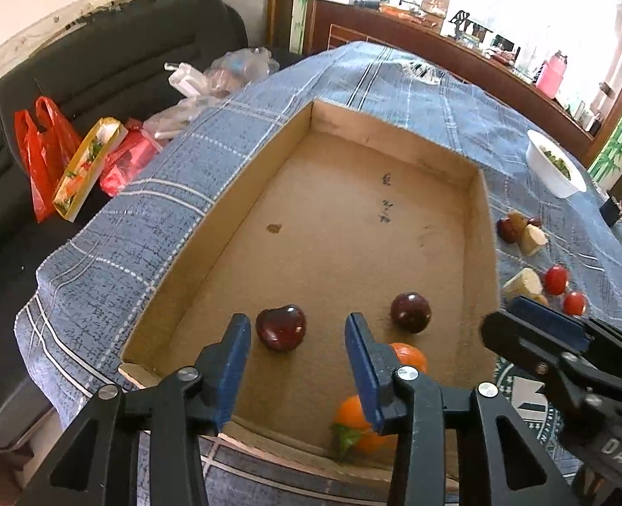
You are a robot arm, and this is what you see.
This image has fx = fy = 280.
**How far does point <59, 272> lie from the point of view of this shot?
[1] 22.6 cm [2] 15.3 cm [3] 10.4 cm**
2

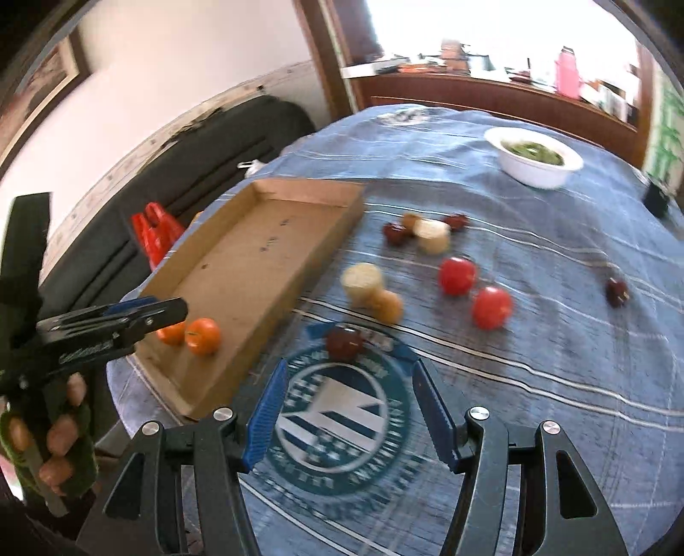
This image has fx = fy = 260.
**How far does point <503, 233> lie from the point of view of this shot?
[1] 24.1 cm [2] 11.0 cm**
1

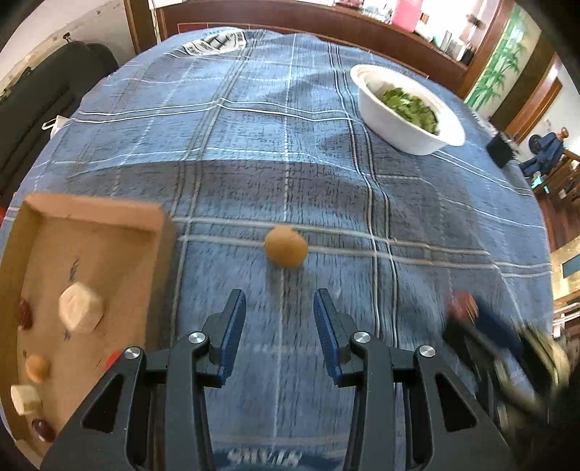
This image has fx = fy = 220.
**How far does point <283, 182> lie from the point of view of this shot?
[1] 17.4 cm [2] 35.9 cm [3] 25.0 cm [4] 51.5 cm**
1

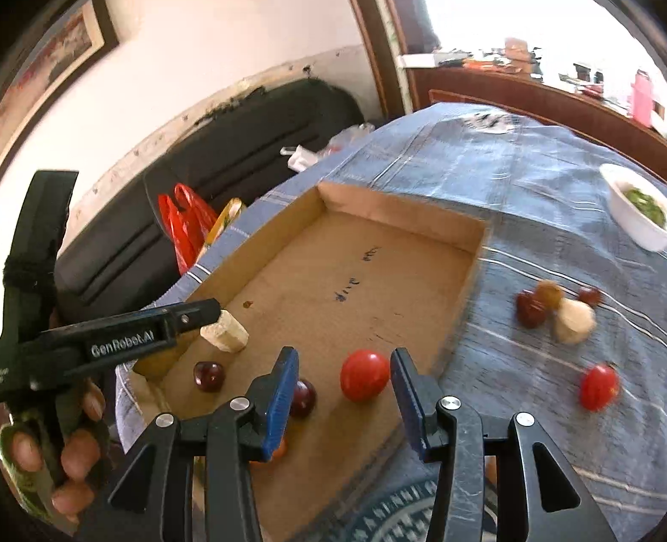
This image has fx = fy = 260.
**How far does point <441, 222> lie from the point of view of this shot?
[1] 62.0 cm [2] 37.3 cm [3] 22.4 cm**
3

